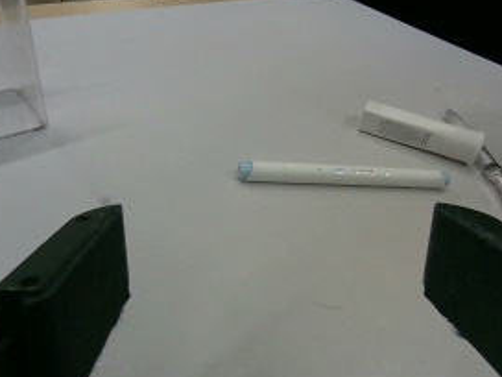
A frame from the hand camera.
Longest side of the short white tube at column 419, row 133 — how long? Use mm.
I'd say 89 millimeters.

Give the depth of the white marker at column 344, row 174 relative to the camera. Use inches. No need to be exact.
Its depth is about 10 inches.

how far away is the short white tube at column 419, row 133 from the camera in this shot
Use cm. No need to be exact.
The camera is 30 centimeters from the short white tube at column 419, row 133.

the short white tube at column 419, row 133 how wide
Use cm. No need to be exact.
2 centimeters

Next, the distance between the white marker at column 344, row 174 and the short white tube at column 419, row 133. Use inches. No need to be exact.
I get 3 inches.

